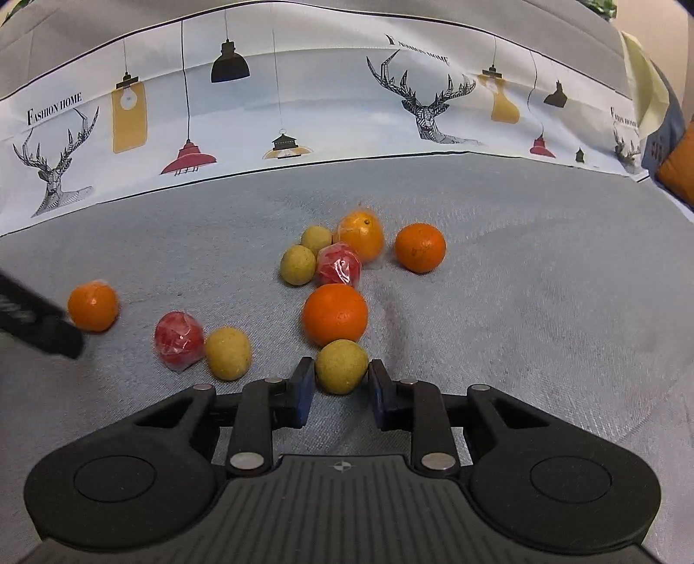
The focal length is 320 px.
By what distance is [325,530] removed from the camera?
0.132ft

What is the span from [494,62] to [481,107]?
0.105 meters

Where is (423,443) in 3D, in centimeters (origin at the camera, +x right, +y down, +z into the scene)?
(1.7, 3.3, 6.4)

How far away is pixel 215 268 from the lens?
0.743 ft

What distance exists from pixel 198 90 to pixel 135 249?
0.286 meters

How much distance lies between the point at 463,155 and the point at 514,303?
309mm

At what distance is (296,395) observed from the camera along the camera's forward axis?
0.099m

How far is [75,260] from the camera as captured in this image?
0.232 meters

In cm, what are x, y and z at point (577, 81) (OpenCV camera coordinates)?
(50.5, -45.4, 45.1)

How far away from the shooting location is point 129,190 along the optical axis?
0.341 m

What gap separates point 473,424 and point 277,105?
0.470 m

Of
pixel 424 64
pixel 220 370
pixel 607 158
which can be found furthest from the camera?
pixel 607 158

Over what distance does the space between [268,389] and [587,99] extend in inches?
31.89

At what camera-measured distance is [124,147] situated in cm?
37.1

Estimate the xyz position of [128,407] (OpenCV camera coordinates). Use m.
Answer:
(-0.115, 0.062, 0.138)

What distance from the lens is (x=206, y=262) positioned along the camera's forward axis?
232 millimetres

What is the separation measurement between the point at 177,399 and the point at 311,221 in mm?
215

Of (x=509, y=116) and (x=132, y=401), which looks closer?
(x=132, y=401)

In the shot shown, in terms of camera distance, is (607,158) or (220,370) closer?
(220,370)

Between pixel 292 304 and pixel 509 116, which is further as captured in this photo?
pixel 509 116

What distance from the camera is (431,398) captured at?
0.284 feet

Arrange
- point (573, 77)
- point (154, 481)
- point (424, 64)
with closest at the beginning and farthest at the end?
point (154, 481) → point (424, 64) → point (573, 77)

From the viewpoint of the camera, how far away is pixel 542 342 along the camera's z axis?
0.558 ft
